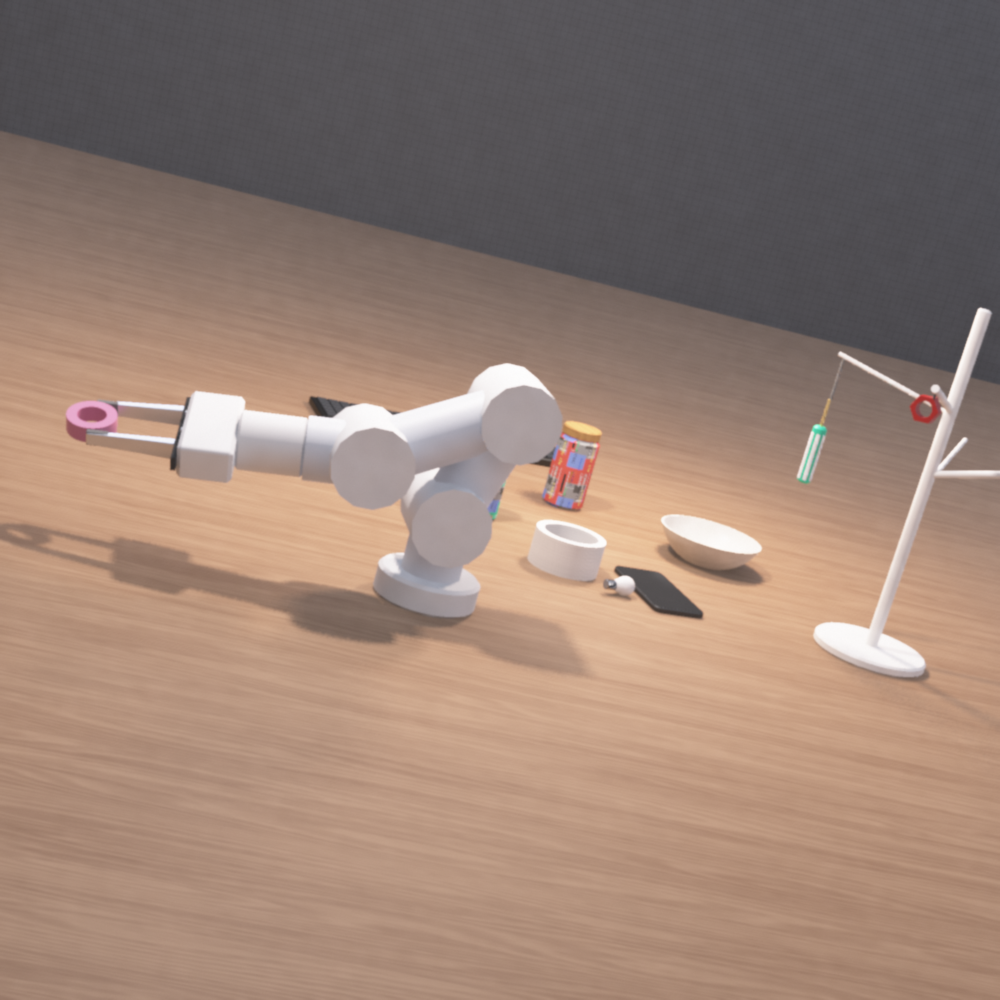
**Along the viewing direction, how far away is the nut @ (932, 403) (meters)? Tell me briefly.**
Somewhere near 2.03 meters.

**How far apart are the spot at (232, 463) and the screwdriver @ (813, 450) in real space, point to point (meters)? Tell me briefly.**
Straight line: 0.83 meters.

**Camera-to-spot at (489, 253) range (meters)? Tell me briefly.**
Depth: 5.42 meters.

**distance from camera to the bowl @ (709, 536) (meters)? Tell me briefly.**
Its depth is about 2.49 meters.

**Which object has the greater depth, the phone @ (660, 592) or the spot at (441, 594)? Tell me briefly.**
The phone @ (660, 592) is further.

